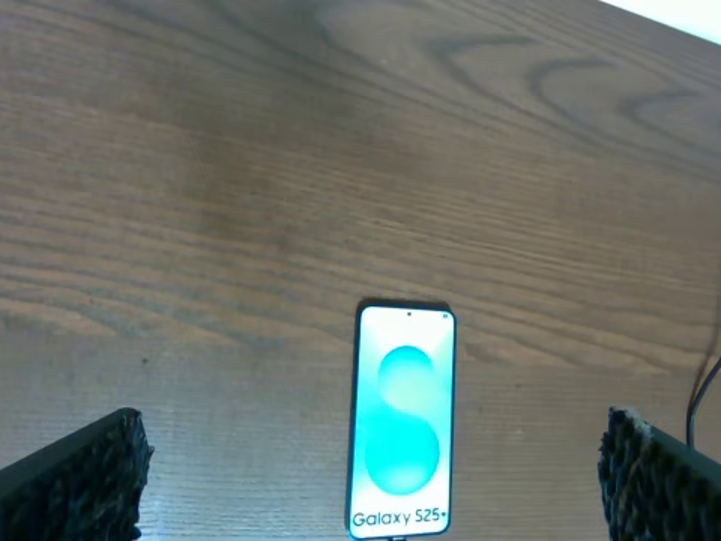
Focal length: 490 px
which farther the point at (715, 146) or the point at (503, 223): point at (715, 146)
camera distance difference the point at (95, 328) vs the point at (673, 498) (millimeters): 225
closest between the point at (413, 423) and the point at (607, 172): point at (413, 423)
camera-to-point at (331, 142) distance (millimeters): 359
